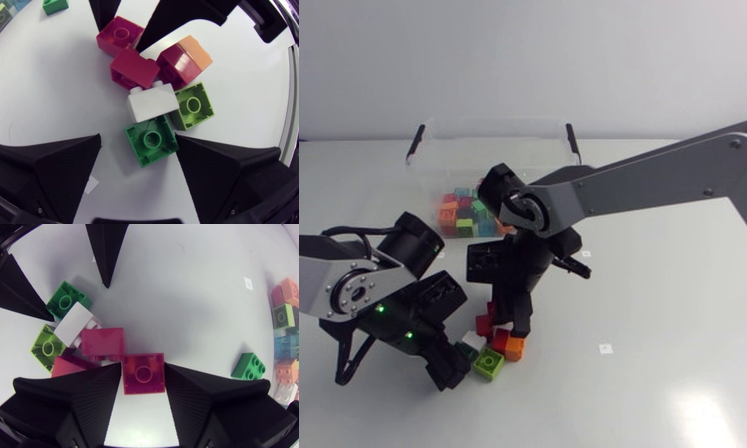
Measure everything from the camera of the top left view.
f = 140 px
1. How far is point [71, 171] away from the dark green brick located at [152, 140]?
about 6.2cm
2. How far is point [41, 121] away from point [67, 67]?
about 5.8cm
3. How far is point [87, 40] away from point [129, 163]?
about 12.6cm
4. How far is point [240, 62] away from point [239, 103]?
about 6.0cm
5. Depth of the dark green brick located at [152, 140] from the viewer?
about 10.6cm
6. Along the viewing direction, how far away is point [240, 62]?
about 15.7cm
